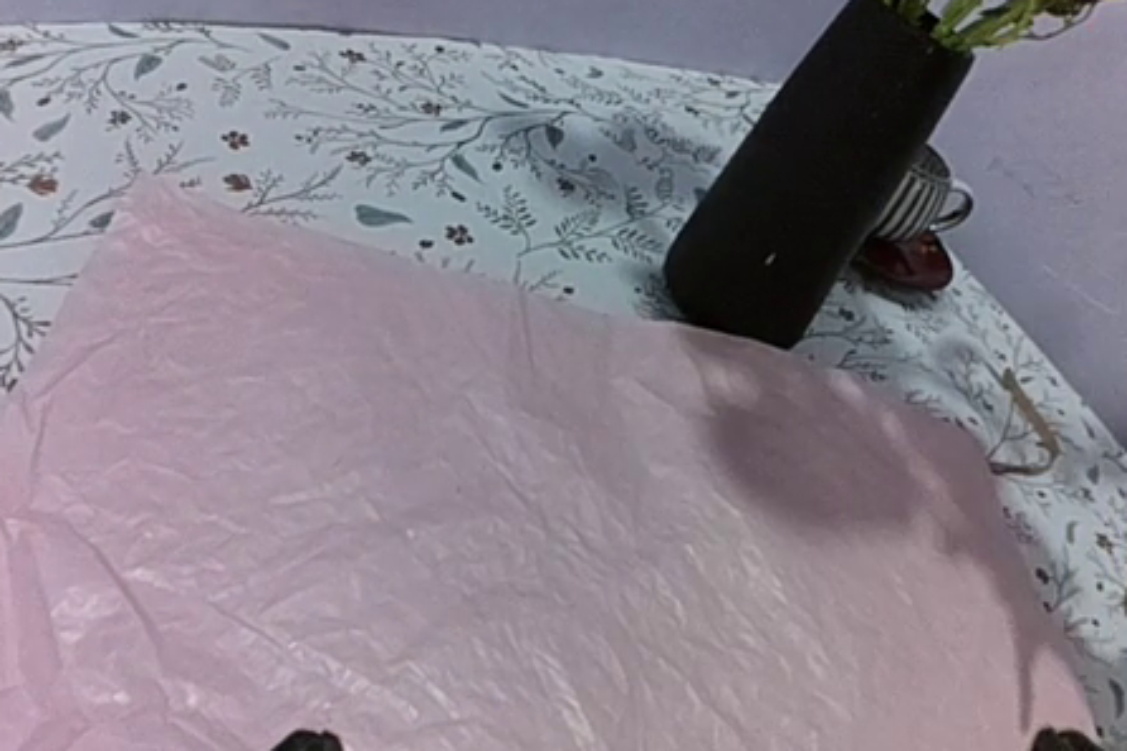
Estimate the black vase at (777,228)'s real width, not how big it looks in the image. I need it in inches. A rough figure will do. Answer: Maybe 3 in.
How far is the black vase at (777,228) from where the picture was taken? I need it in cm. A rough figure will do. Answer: I'd estimate 46 cm.
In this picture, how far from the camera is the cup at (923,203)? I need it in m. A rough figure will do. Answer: I'd say 0.65 m.
